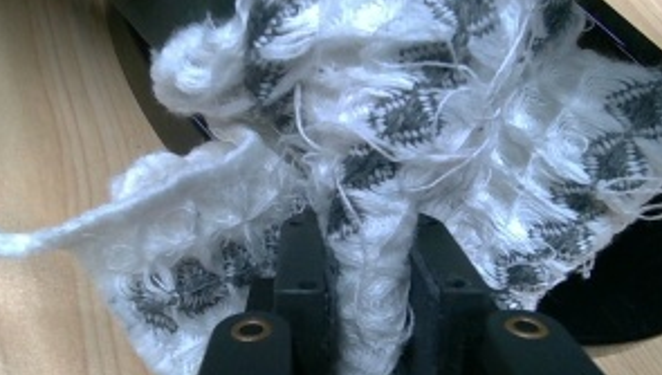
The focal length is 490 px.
The cloth @ [371, 317] from pixel [146, 120], distance?
Answer: Estimated: 3.5 inches.
the camera and pixel [216, 187] less than 2 inches apart? True or false?
Answer: false
What's the camera's distance to pixel [160, 32]?
Answer: Around 3.4 inches.
Is pixel [126, 84] less than 9.8 inches away from where the picture was taken? True or false?
Answer: true
In terms of depth, which comes first from the camera: pixel [146, 120] or pixel [508, 88]?
Answer: pixel [508, 88]
